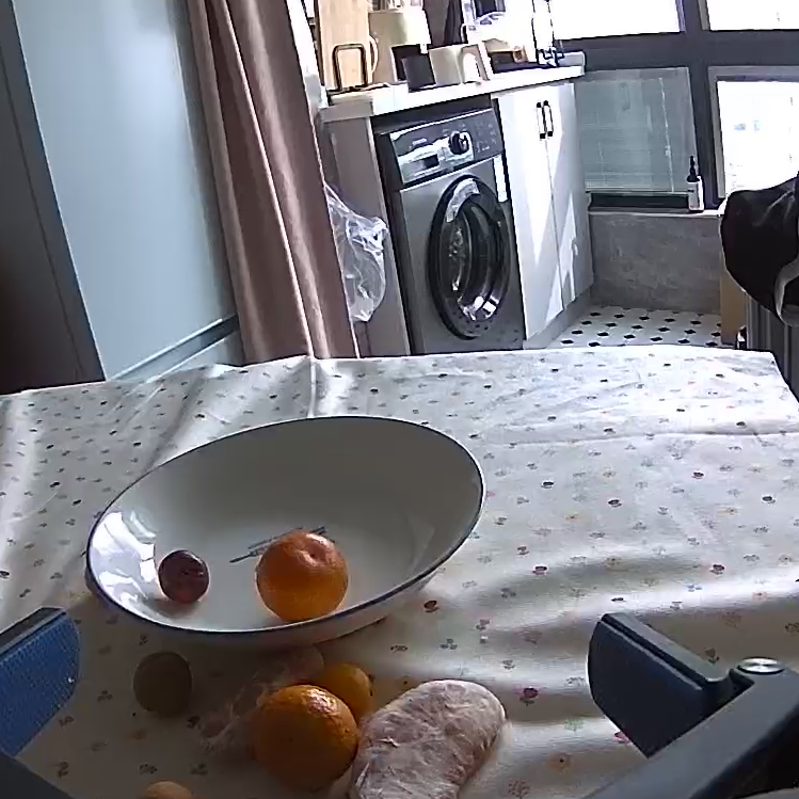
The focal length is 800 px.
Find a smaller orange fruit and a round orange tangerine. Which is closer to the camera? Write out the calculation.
Smaller orange fruit: at (346, 686), depth ≈ 31.2 cm
Round orange tangerine: at (303, 574), depth ≈ 35.6 cm
Compare the depths: 31.2 < 35.6
Closer to the camera: smaller orange fruit
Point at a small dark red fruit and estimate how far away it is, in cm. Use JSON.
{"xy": [182, 576], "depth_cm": 39.3}
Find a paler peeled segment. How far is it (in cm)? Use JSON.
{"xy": [250, 699], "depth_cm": 30.7}
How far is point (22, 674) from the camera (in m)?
0.107
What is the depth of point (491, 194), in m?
2.165
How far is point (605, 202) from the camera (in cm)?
284.7
